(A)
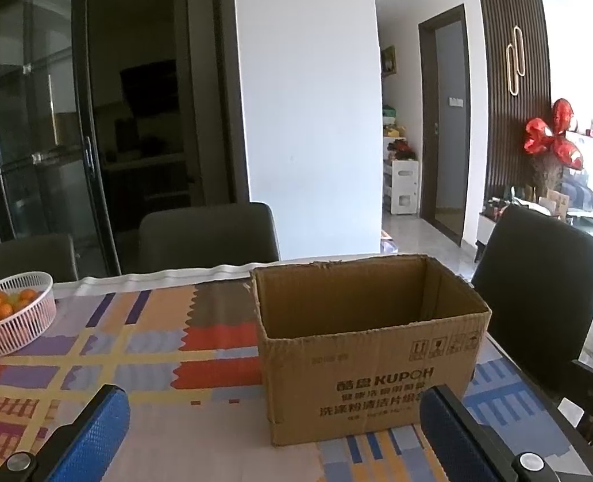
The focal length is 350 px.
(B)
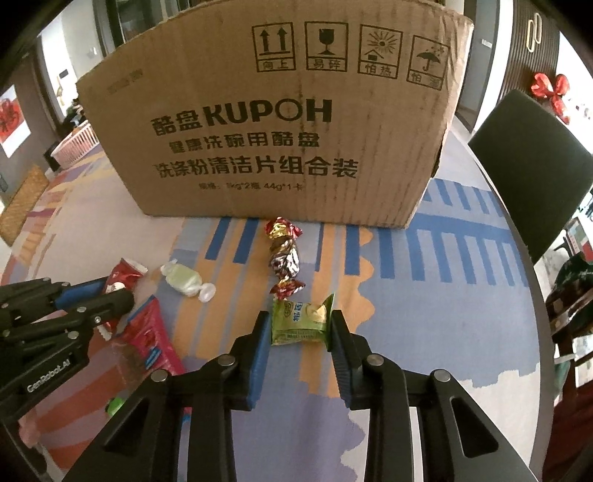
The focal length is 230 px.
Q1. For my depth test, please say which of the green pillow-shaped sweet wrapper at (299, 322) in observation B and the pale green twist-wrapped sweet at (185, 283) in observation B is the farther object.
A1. The pale green twist-wrapped sweet

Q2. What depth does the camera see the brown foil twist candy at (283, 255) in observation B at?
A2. 131 mm

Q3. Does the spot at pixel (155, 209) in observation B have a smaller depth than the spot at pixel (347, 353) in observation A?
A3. Yes

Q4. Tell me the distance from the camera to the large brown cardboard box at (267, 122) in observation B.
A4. 98 mm

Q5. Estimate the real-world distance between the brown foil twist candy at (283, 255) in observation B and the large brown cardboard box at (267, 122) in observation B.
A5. 73 mm

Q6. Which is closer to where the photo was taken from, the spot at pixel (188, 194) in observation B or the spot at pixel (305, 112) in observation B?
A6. The spot at pixel (305, 112) in observation B

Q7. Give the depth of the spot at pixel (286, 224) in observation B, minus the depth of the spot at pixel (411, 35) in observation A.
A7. -3067 mm

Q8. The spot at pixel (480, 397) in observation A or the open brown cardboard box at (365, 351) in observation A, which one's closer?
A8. The open brown cardboard box at (365, 351) in observation A

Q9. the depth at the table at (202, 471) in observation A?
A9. 300 mm

